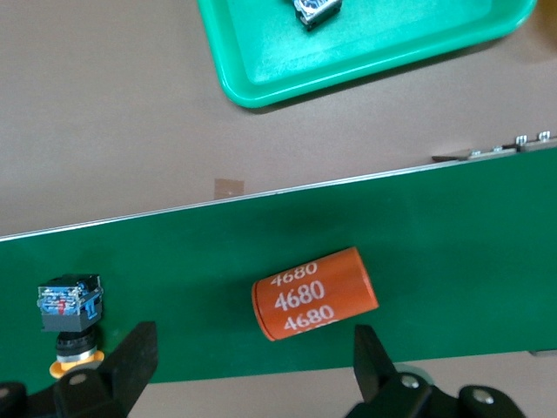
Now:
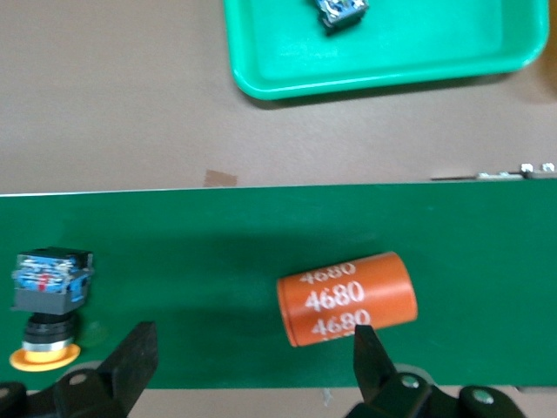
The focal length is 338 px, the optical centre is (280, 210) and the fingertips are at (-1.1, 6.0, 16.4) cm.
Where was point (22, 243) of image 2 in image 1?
[43, 274]
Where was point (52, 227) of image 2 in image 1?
[66, 257]
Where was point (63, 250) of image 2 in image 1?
[75, 277]
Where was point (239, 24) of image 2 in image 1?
[221, 38]
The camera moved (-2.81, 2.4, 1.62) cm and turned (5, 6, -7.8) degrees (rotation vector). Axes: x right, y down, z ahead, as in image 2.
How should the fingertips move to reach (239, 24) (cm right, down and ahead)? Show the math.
In image 1: (221, 38)
Lens distortion: small
Corrected for the turn = (221, 38) rotated by (-5, -6, 7.8) degrees = (209, 62)
Shift in y = 62 - 24 = 38 px
Pixels from centre = 62 - 210 = -148 px
Depth = (focal length · move down - pixels from centre · move ahead) / shift = (338 · 2.4 - (-148) · 1.62) / 38 = (811.2 - (-239.76)) / 38 = 1050.96 / 38 = 27.7 cm
Right of the camera = (x - centre x) · depth / focal length = (239 - 280) · 27.7 / 338 = -3.4 cm
Down from the camera = (y - centre y) · depth / focal length = (24 - 210) · 27.7 / 338 = -15.2 cm
From the fingertips = (right, down, depth) - fingertips = (-3.4, -15.2, 27.7) - (-1.1, 6.0, 16.4) = (-2.3, -21.2, 11.3) cm
Between the fingers? no
